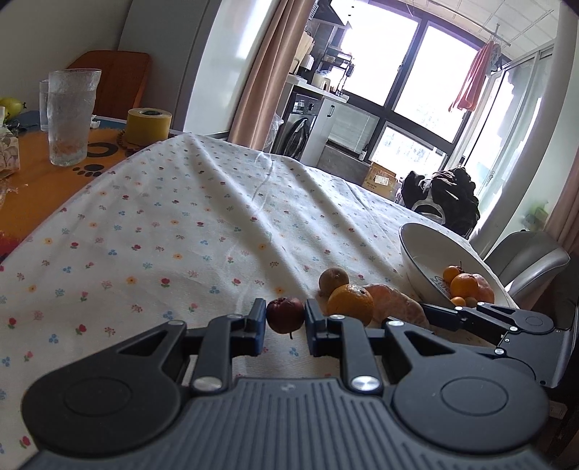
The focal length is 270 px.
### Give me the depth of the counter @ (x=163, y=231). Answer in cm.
22.8 cm.

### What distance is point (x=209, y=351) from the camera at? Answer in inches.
2.9 in.

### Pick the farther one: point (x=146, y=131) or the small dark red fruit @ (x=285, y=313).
Point (x=146, y=131).

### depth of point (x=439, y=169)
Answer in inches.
97.6 in.

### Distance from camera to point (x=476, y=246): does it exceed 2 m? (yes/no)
No.

